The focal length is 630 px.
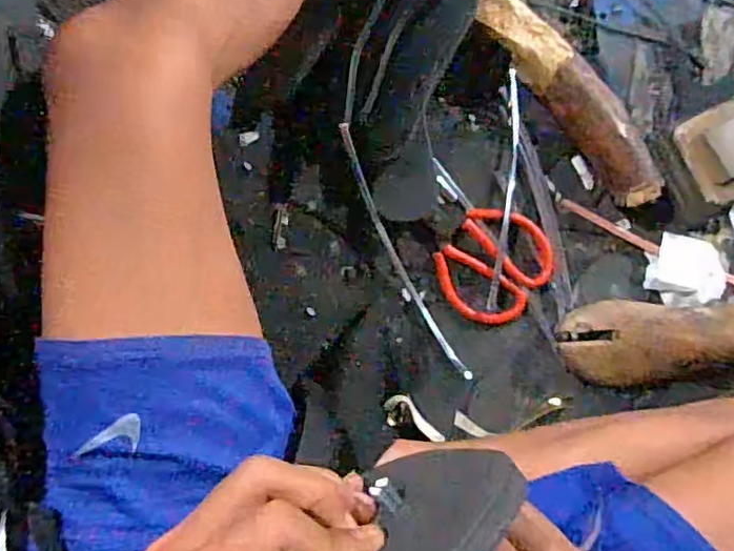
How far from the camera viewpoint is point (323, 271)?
2.000 feet

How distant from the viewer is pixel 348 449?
1.958 ft

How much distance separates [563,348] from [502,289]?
0.083m

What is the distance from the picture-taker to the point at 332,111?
23.27 inches

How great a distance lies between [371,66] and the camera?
1.924ft

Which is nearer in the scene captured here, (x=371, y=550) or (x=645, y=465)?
(x=371, y=550)

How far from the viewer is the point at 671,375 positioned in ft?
1.941

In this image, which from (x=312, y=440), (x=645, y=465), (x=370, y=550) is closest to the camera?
(x=370, y=550)

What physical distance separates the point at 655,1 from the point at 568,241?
0.277m

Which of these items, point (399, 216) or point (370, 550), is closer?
point (370, 550)

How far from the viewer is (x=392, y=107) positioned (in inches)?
23.54

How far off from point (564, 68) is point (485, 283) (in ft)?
0.724

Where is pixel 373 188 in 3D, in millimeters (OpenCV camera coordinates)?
(6, -85, 604)

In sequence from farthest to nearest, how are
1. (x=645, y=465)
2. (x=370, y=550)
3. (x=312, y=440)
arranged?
(x=312, y=440)
(x=645, y=465)
(x=370, y=550)

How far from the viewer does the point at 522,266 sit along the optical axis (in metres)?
0.631

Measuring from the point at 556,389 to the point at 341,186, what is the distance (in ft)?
0.953

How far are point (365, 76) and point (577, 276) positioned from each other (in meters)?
0.293

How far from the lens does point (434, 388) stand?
2.056 feet

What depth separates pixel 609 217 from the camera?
641 mm

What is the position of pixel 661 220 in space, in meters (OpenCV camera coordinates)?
(0.296, -0.056, 0.633)

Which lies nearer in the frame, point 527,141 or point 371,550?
point 371,550

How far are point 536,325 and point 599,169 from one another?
0.553 ft

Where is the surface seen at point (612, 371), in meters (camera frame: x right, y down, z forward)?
(0.234, 0.091, 0.609)
